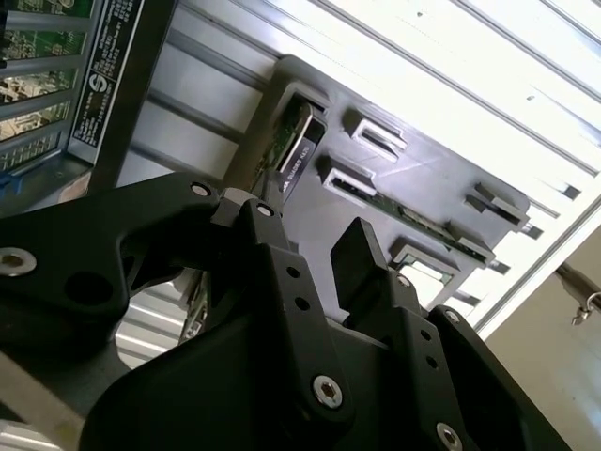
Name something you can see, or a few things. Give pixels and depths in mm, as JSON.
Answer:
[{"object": "gpu", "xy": [296, 151], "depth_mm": 187}]

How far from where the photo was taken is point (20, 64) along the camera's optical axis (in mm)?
158

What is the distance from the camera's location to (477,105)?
255 millimetres

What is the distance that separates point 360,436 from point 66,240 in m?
0.07

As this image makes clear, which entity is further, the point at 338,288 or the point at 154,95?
the point at 154,95

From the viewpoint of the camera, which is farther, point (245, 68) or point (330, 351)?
point (245, 68)

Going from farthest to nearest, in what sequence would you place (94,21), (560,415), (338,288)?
(560,415) → (94,21) → (338,288)

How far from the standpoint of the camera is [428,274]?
11.60 inches

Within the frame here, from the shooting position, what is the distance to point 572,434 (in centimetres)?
189.9

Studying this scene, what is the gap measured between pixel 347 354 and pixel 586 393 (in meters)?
2.30

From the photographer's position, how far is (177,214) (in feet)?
0.32

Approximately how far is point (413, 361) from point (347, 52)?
211 mm

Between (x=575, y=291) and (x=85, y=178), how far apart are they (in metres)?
0.55

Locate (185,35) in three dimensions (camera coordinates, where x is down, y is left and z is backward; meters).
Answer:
(-0.118, 0.071, -0.230)

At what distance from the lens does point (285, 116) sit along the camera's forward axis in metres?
0.21

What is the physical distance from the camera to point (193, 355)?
6.5cm

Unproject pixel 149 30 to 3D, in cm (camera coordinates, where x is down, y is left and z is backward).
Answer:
(-11.3, 8.7, -21.4)

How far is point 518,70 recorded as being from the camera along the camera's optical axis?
0.808 ft
